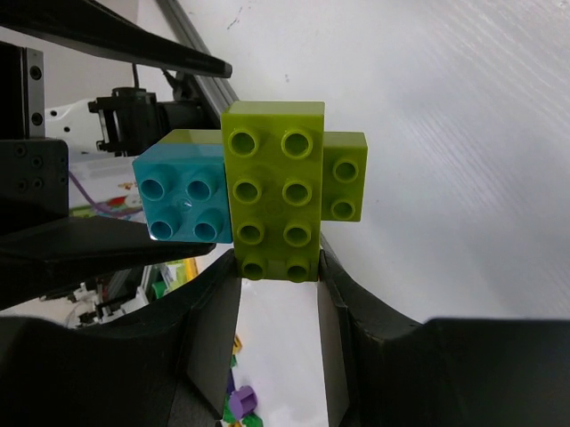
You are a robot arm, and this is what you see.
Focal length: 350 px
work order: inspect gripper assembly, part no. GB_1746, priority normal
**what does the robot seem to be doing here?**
it seems to be putting together or handling a small stack of toy bricks with its grippers.

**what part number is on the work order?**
the part number is GB_1746.

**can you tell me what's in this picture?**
black gripper fingers are around a few joined lime green and teal toy bricks, with a pale surface behind them and some colourful pieces lower down.

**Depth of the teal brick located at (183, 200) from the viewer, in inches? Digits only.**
5

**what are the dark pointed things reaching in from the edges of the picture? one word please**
grippers

